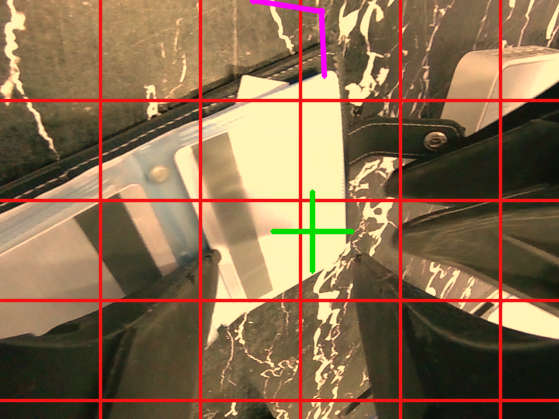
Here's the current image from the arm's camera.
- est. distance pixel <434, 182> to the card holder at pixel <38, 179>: 15 cm.
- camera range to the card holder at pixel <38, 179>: 10 cm.
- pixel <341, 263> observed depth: 22 cm.
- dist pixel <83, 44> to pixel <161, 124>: 3 cm.
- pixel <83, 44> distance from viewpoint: 9 cm.
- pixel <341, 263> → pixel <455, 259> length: 8 cm.
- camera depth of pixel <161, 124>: 11 cm.
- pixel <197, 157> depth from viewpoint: 12 cm.
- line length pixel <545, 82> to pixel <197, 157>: 23 cm.
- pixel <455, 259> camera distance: 15 cm.
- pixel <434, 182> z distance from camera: 17 cm.
